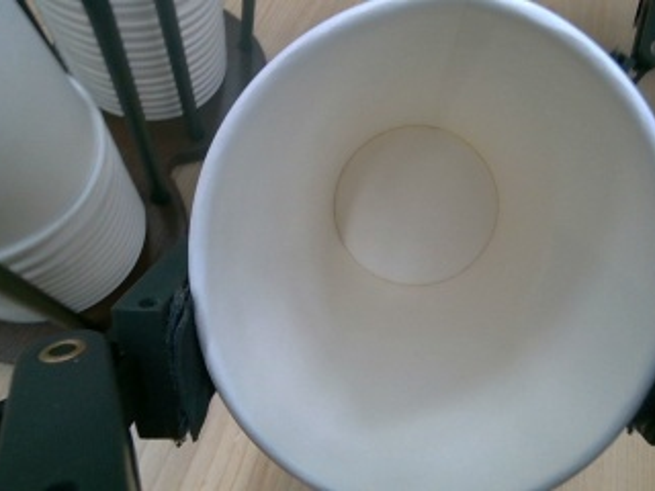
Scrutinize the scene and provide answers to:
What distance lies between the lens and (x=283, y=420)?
0.077 meters

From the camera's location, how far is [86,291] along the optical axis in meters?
0.172

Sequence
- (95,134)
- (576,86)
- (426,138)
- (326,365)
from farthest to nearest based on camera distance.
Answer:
(95,134) > (426,138) > (326,365) > (576,86)

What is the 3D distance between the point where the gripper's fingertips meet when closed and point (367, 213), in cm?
2.4

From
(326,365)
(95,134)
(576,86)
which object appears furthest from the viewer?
(95,134)

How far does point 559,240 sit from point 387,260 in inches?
2.24

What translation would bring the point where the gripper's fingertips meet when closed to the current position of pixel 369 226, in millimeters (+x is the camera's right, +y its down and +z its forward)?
(-3, -8, 23)

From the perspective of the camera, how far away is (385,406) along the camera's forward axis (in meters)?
0.087

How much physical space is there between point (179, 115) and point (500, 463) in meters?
0.206

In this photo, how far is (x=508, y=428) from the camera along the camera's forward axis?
0.255 feet

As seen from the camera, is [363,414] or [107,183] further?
[107,183]

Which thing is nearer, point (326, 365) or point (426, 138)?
point (326, 365)

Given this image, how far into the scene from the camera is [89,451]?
0.160 feet

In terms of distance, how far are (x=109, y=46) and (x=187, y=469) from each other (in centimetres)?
15.2

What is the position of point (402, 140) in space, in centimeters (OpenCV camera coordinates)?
(2.0, -2.9, 11.9)

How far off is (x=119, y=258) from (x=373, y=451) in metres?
0.137

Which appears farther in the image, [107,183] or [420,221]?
[107,183]

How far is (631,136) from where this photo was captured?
0.213ft

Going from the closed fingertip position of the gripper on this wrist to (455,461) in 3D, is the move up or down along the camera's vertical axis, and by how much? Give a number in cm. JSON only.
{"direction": "down", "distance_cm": 3.6}

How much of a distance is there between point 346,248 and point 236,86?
0.463ft

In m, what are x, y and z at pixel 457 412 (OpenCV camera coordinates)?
(0.025, 0.032, 0.084)

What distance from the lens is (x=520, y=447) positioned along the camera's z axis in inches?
2.91

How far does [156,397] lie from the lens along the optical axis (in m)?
0.069

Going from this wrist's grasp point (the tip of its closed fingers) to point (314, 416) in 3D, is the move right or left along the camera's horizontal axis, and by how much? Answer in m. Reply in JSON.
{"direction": "left", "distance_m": 0.018}

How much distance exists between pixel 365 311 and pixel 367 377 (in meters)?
0.024

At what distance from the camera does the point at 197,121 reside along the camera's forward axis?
0.690 feet

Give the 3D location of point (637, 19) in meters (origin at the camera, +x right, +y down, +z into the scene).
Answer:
(0.117, -0.086, 0.161)
